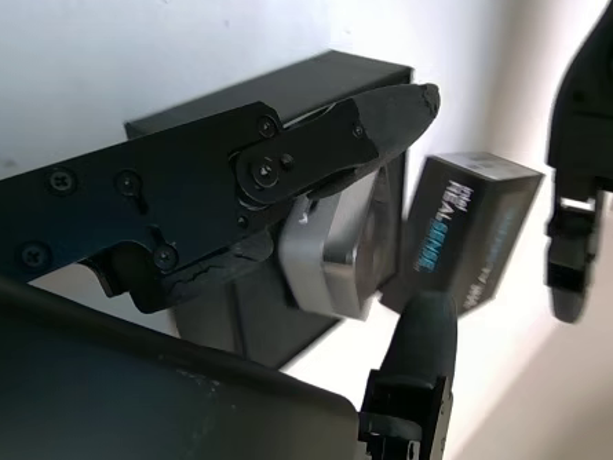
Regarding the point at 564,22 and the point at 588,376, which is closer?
the point at 564,22

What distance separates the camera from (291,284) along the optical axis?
0.17 metres

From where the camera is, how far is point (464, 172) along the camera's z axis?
27.8 cm

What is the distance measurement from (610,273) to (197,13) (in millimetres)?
1175

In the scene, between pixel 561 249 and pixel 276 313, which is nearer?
pixel 276 313

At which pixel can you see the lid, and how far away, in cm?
(469, 236), 28.1 cm

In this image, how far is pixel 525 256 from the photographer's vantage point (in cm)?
51.2

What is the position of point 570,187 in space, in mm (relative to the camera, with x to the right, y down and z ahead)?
(127, -20, 257)

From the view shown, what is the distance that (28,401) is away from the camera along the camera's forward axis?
0.173 feet

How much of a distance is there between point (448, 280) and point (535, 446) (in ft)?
2.29

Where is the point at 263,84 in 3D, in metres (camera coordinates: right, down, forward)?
(-0.013, -0.046, 0.174)

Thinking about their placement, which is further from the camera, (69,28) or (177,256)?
(69,28)

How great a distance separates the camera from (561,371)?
0.94m

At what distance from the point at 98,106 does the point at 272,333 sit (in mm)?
85

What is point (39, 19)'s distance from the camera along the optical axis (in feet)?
0.41

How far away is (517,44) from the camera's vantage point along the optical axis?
31.0 cm

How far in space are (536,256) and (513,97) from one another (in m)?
0.26

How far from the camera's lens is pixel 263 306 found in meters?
0.17
